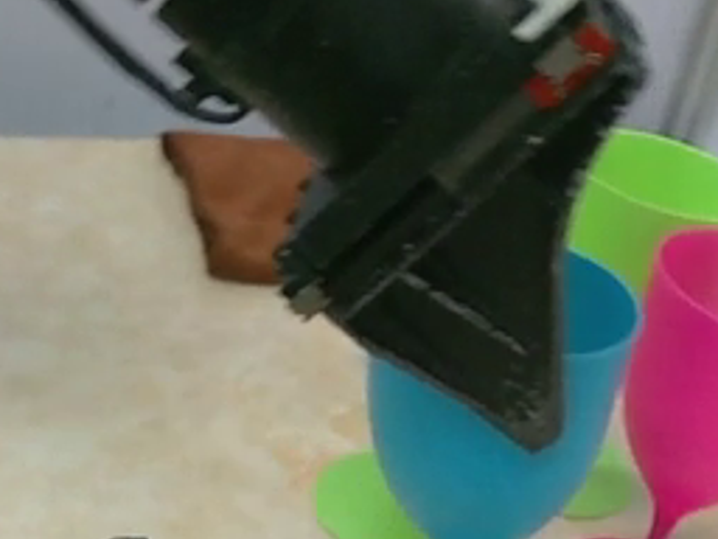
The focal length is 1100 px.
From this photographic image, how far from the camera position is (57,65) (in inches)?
31.40

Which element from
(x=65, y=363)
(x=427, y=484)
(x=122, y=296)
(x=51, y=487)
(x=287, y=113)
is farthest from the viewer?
(x=122, y=296)

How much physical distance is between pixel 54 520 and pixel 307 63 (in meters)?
0.280

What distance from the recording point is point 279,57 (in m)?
0.248

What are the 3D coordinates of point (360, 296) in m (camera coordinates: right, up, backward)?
(0.001, -0.007, -0.272)

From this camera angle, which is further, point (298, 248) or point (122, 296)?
point (122, 296)

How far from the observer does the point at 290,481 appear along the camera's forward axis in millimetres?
503

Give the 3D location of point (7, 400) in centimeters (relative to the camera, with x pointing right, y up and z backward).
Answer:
(-16.0, -6.1, -52.2)

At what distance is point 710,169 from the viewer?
19.18 inches

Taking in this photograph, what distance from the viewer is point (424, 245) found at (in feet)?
0.864

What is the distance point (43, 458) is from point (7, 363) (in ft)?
0.238

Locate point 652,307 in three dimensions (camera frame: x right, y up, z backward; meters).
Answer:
(0.105, -0.013, -0.388)

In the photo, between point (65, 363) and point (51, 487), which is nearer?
point (51, 487)

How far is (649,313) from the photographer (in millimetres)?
390

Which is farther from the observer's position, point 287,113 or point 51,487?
point 51,487

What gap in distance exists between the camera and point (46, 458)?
49.1cm

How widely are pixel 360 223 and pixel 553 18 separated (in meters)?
0.062

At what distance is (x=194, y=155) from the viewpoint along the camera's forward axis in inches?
28.88

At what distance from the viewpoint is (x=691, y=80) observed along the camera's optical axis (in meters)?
0.995

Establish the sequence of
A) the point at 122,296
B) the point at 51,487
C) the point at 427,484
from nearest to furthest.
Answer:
the point at 427,484
the point at 51,487
the point at 122,296

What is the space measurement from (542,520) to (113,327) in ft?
1.004

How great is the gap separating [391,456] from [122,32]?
1.740 feet

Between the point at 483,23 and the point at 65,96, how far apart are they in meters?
0.606
